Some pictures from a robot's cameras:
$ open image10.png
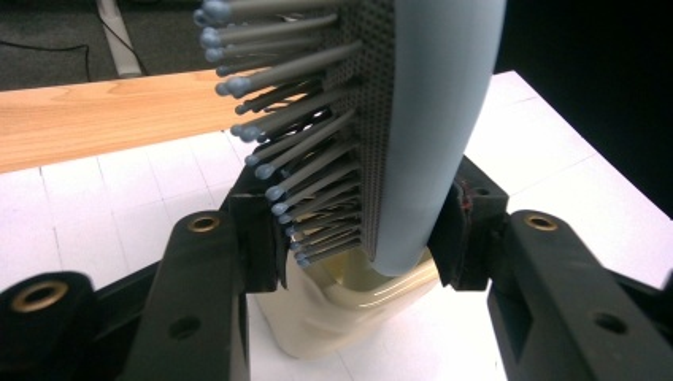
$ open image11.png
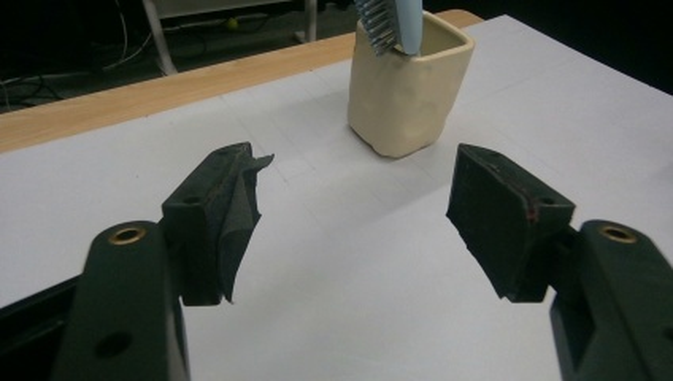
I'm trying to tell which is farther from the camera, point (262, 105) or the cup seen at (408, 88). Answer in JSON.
{"result": "point (262, 105)"}

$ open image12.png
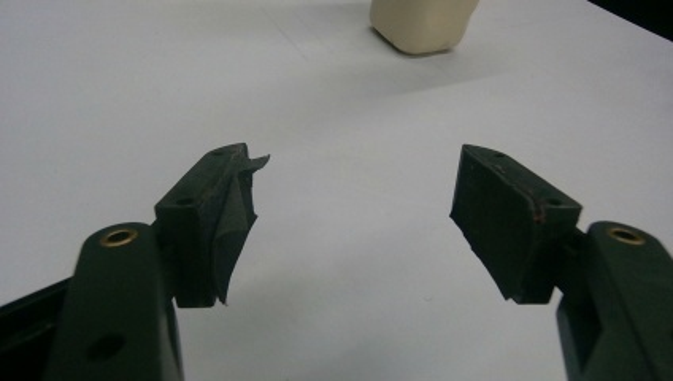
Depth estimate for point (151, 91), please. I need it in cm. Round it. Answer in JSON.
{"result_cm": 25}

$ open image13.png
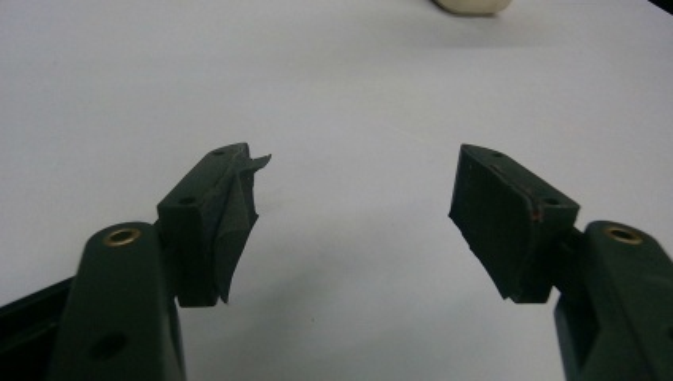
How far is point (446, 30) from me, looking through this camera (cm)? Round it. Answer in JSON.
{"result_cm": 29}

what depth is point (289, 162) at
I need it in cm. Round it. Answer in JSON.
{"result_cm": 16}

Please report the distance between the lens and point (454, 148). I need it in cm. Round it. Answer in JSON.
{"result_cm": 19}

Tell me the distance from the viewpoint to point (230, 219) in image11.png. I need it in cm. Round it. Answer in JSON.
{"result_cm": 9}

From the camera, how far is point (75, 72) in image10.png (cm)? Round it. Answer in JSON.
{"result_cm": 111}

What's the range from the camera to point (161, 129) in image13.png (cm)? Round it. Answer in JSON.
{"result_cm": 15}

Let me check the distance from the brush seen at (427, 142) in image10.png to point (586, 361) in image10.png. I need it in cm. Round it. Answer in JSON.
{"result_cm": 4}

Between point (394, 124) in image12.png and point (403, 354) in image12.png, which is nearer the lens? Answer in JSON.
{"result": "point (403, 354) in image12.png"}

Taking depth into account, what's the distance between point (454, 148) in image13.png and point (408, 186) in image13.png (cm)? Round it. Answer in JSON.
{"result_cm": 5}

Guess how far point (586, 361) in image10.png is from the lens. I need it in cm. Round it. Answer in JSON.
{"result_cm": 5}

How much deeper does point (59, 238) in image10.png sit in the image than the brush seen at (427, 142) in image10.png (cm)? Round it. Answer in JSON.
{"result_cm": 14}

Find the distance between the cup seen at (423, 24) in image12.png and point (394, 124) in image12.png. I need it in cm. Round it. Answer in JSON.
{"result_cm": 11}

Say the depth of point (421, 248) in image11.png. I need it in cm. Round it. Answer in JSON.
{"result_cm": 28}

